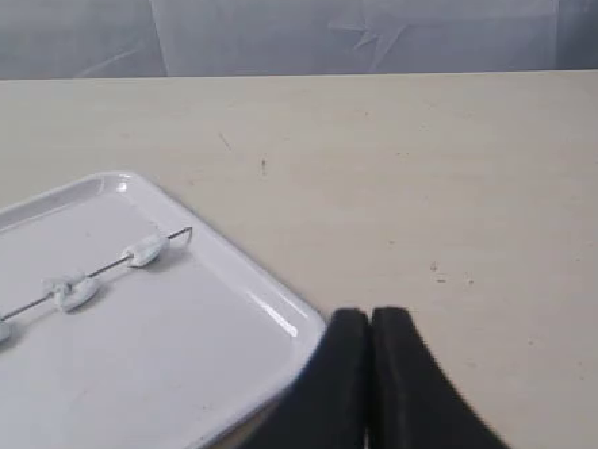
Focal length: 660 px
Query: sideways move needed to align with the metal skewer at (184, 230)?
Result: About 4.8 inches left, I think.
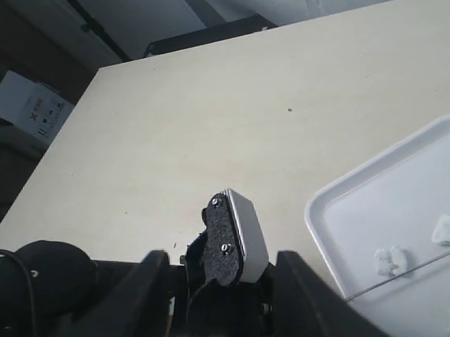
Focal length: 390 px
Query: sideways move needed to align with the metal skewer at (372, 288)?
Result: About 5.3 inches right, I think.
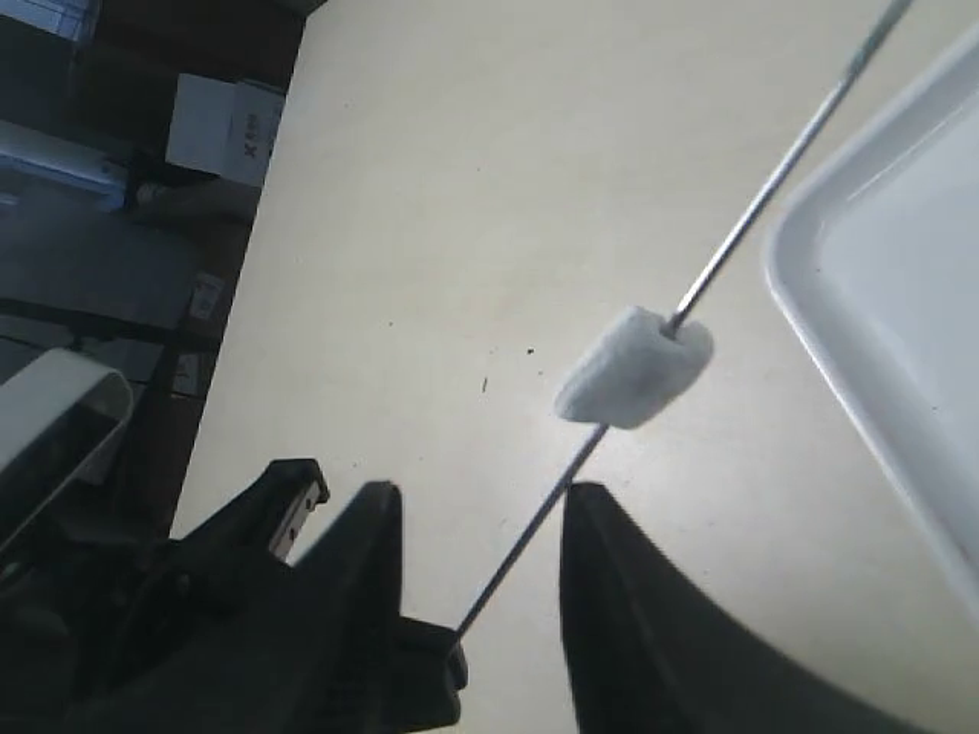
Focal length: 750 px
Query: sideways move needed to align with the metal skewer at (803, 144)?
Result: About 5.0 inches right, I think.
